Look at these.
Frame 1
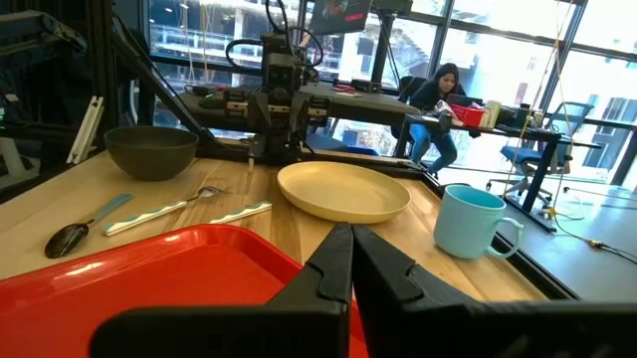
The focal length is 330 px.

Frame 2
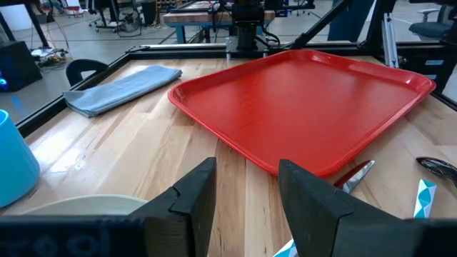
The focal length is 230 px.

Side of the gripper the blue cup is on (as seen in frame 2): left
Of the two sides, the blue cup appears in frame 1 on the right.
